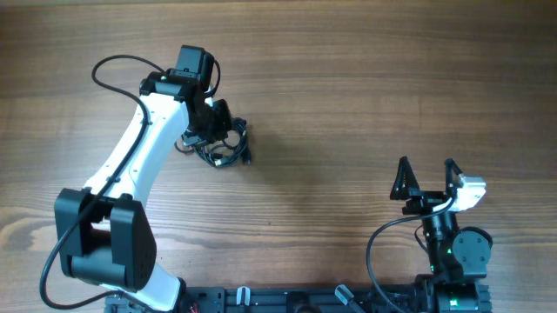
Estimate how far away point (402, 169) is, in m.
0.729
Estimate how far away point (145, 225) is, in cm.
45.4
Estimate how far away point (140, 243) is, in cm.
44.7
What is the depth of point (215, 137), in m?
0.762
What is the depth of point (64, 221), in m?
0.432
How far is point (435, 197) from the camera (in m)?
0.677
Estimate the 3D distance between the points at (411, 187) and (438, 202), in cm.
5.4
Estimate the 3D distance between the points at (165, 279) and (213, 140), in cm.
26.4
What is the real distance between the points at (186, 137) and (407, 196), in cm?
41.6
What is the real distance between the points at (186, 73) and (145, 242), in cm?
29.2
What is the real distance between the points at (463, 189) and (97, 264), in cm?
60.5
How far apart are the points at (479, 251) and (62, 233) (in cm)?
55.8
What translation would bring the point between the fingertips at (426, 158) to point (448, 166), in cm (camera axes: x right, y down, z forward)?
4.7, 1.5, 0.9
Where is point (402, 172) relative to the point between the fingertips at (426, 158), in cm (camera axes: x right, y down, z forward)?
-4.9, 2.5, -1.6
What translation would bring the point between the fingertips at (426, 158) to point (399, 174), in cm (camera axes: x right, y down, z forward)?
-5.5, 2.9, -1.5
